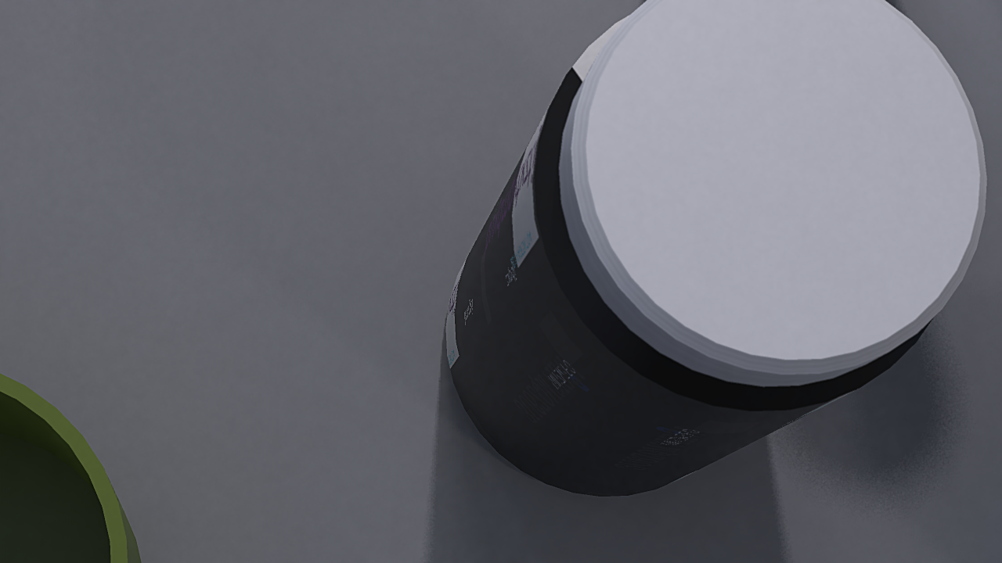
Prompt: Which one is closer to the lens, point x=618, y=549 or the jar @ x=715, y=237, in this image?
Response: the jar @ x=715, y=237

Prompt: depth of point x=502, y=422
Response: 0.407 m

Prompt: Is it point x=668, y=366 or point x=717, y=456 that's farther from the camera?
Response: point x=717, y=456

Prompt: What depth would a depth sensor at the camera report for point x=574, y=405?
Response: 0.352 m

